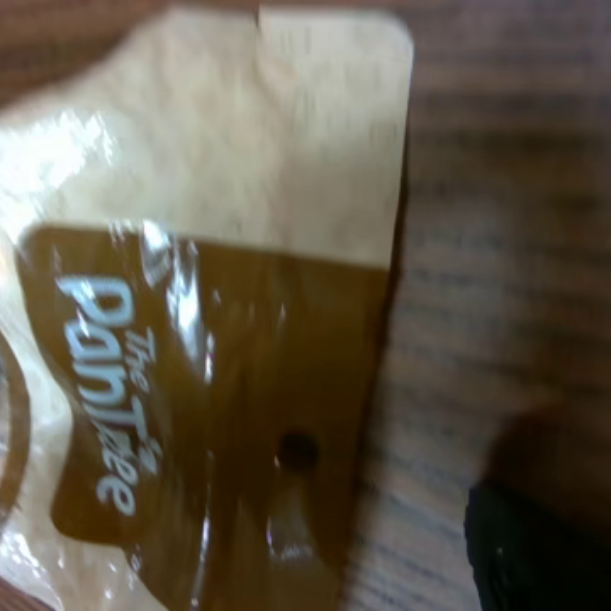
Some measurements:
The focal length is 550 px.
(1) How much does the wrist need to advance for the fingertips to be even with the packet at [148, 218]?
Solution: about 33 millimetres
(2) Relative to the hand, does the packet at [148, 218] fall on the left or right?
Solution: left
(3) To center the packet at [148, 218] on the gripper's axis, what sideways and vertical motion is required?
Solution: left: 18 millimetres; up: 42 millimetres
